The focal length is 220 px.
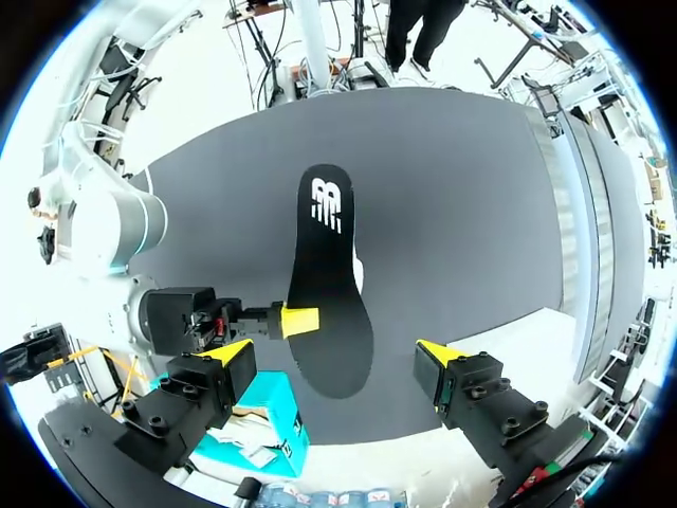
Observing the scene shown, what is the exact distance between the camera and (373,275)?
0.48 metres

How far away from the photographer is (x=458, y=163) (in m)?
0.46

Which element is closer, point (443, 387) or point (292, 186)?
point (443, 387)

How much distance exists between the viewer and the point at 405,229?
474 mm

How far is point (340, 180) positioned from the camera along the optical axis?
225 mm

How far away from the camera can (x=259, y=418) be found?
50.0cm

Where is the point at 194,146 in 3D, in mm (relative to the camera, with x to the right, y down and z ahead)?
(-423, -337, 503)

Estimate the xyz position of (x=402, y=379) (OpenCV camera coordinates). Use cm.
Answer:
(16.6, 30.1, 48.8)

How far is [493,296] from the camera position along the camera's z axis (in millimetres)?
463

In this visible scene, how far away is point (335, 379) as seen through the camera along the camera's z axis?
0.722 ft

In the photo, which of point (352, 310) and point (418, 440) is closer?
point (352, 310)

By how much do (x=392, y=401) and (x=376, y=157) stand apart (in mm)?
614

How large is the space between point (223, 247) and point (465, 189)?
61.3 cm

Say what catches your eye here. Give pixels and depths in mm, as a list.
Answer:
- insole (330,287): 217 mm

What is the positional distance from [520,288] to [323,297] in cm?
57.1

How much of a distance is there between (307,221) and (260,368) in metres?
0.47

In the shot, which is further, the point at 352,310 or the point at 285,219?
the point at 285,219

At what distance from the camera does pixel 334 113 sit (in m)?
0.47
